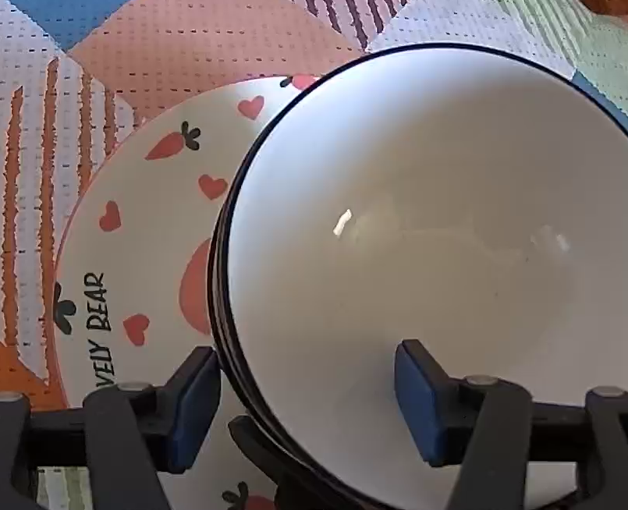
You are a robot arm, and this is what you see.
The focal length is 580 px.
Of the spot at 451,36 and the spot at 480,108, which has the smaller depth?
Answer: the spot at 480,108
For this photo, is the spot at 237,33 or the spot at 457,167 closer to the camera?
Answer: the spot at 457,167
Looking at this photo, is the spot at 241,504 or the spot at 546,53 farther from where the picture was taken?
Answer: the spot at 546,53
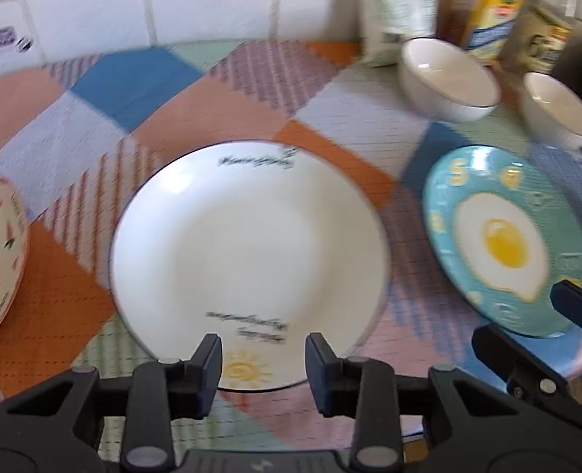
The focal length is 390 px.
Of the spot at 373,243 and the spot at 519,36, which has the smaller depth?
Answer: the spot at 373,243
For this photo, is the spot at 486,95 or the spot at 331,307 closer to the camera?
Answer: the spot at 331,307
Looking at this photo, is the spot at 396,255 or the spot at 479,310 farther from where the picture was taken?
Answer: the spot at 396,255
